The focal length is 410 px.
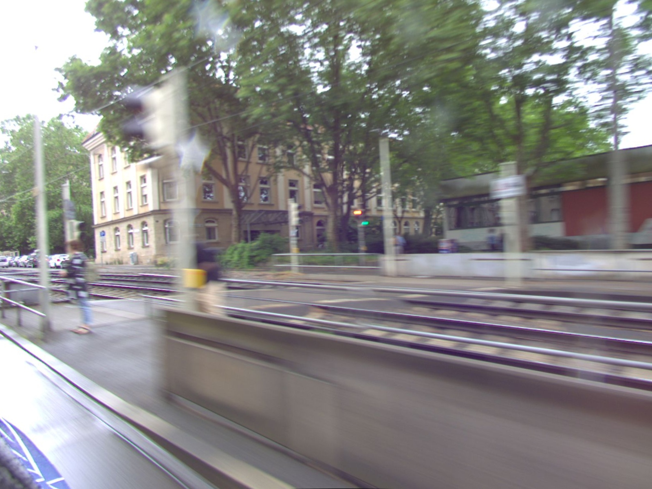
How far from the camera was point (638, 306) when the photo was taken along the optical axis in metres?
8.04

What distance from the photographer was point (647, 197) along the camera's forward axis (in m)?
20.2

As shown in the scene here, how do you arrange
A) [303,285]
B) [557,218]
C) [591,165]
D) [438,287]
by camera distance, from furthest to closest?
[557,218], [591,165], [303,285], [438,287]

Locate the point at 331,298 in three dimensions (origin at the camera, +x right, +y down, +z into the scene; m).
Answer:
(0.16, 1.57, 12.08)

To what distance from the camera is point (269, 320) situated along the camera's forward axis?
9383mm

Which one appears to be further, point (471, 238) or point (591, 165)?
point (471, 238)

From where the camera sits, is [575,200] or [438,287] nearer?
[438,287]

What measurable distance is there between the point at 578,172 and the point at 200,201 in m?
30.6

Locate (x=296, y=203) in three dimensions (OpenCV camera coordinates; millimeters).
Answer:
(-4103, -5589, 56497)

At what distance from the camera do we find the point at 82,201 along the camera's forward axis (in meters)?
61.2

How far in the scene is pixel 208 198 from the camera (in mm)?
41449

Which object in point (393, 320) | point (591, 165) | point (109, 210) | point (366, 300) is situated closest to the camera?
point (393, 320)

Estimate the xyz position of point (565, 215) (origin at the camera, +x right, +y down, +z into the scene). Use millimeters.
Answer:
(13873, -1639, 22905)

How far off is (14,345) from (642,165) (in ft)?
84.1

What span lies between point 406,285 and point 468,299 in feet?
15.6

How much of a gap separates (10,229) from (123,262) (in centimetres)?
3914

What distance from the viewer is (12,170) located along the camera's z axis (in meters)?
59.1

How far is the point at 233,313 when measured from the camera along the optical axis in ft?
34.5

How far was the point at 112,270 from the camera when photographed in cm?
4433

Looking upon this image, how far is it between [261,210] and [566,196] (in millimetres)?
28556

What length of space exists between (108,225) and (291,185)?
20490mm

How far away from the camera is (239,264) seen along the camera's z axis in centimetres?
2665

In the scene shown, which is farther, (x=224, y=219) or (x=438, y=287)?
(x=224, y=219)
